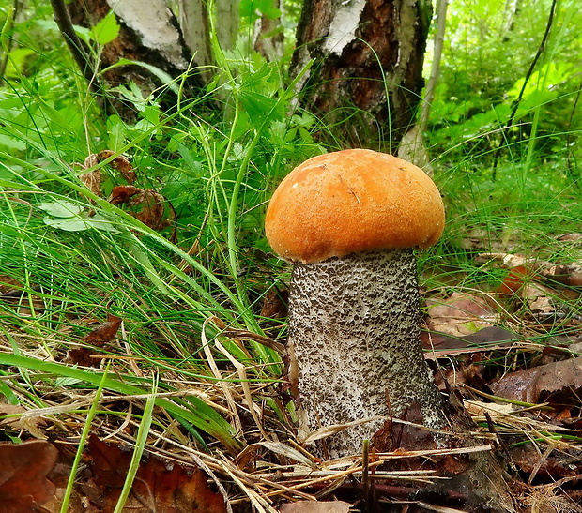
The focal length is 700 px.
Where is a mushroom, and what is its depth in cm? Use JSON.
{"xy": [356, 290], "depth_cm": 28.5}
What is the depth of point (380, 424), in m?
0.29
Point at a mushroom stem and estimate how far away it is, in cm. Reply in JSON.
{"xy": [359, 345], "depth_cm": 28.9}
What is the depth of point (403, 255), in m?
0.29
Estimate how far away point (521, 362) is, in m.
0.37
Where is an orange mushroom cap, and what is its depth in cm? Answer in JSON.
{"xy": [353, 207], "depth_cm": 27.0}
